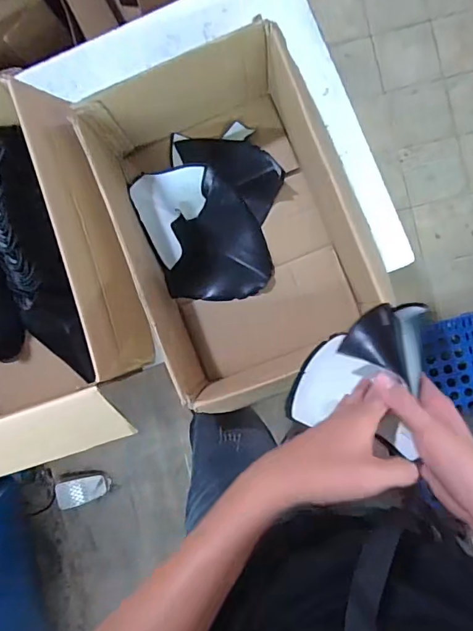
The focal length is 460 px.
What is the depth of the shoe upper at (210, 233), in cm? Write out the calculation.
Endpoints: (176, 168), (233, 300)
Physical size ≈ 24.9 cm
Size in pixels = sqrt((233 - 176)^2 + (300 - 168)^2) = 144 px
Distance = focal length * physical size / size in pixels = 460 * 24.9 / 144 = 79.5 cm
